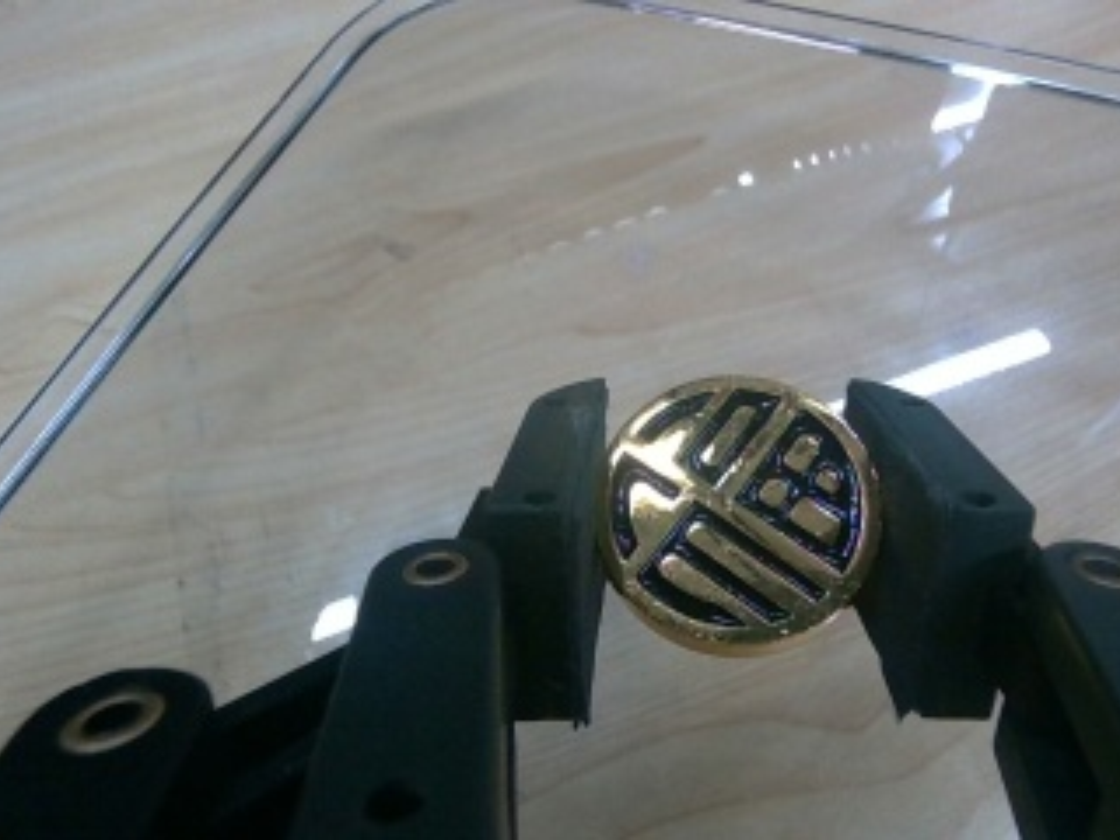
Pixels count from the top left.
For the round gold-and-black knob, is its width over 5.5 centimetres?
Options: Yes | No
No
